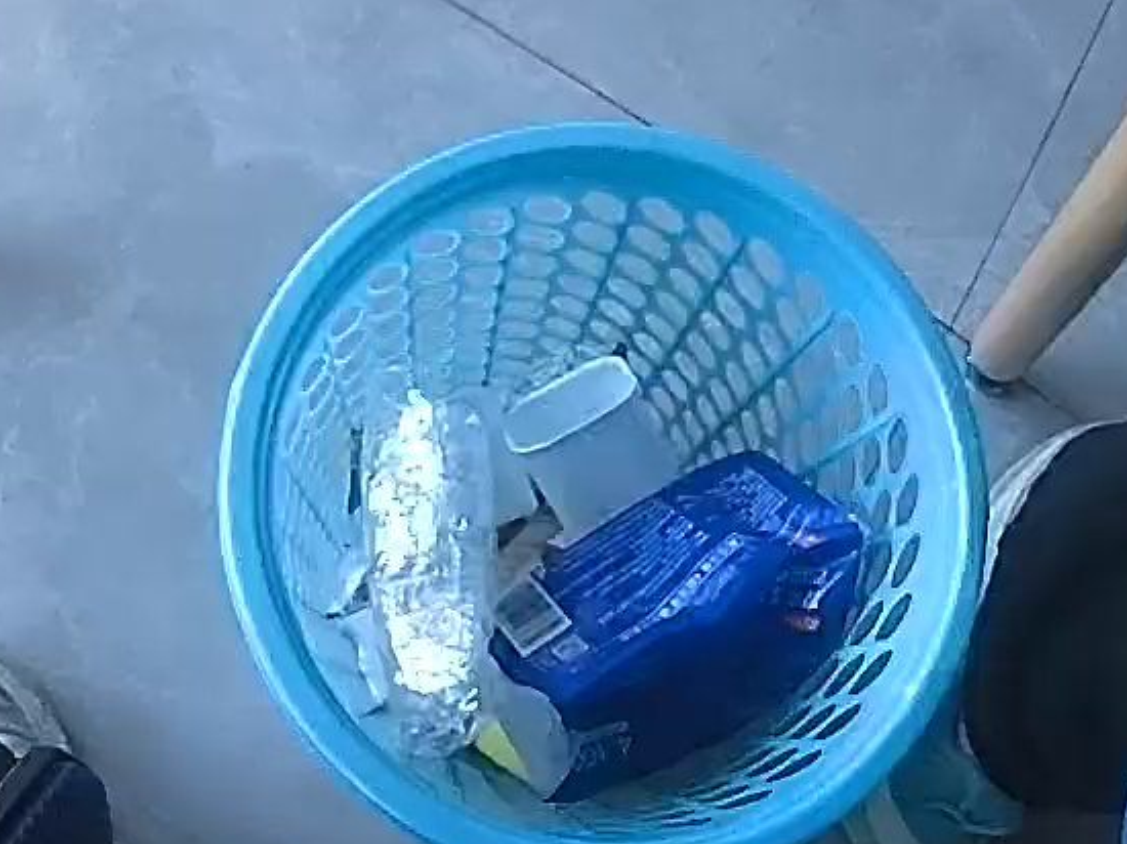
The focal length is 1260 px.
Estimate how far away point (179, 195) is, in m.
0.738
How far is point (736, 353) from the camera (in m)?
0.548
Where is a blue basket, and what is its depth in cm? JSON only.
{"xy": [533, 252], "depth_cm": 49.9}
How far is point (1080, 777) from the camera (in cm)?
47.5
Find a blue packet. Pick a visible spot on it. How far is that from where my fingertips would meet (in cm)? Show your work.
Where the fingertips would meet: pixel (610, 741), depth: about 13.1 cm
Blue packet: pixel (681, 621), depth: about 45.9 cm
Forward = object depth - fingertip depth = 45.9 - 13.1 = 32.8 cm
Right of the fingertips: about 2.5 cm
Down from the fingertips: about 4.2 cm
Total distance = sqrt(forward^2 + right^2 + down^2) = sqrt(32.8^2 + 2.5^2 + 4.2^2) = 33.2 cm
